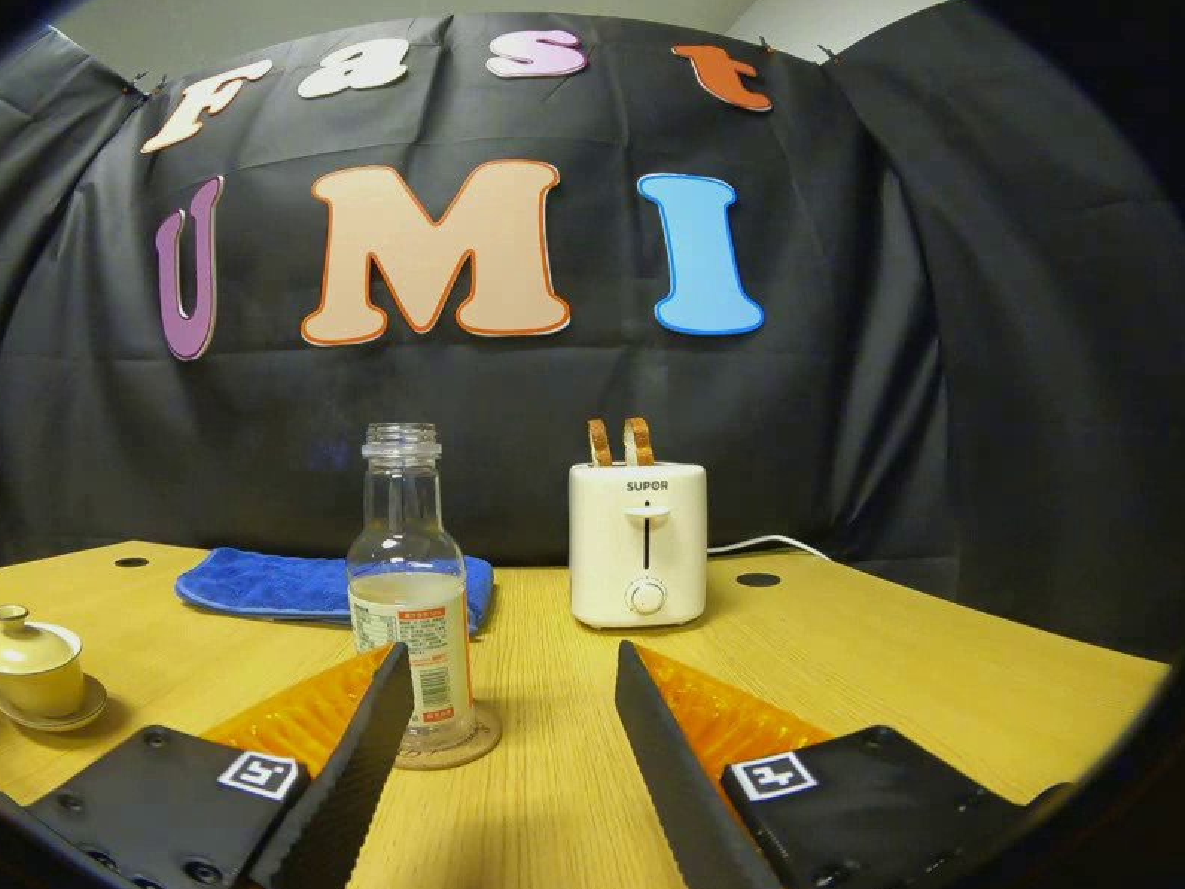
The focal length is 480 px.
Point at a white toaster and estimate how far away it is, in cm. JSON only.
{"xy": [637, 539], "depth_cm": 38.0}
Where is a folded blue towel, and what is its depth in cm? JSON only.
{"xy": [274, 587], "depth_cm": 42.5}
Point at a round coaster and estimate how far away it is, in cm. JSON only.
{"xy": [457, 754], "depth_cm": 20.3}
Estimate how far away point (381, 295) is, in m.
0.614
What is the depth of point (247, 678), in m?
0.266
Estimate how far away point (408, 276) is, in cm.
61.0
